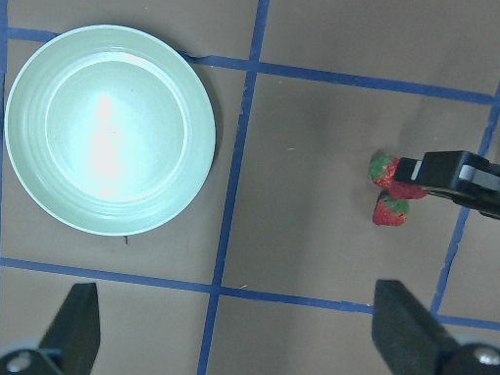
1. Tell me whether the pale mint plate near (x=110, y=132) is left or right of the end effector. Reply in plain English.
Aligning the TCP with the pale mint plate near (x=110, y=132) requires a shift to the left.
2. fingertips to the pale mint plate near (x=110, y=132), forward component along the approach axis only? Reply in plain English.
The approach-axis offset between the TCP and the pale mint plate near (x=110, y=132) is 294 mm.
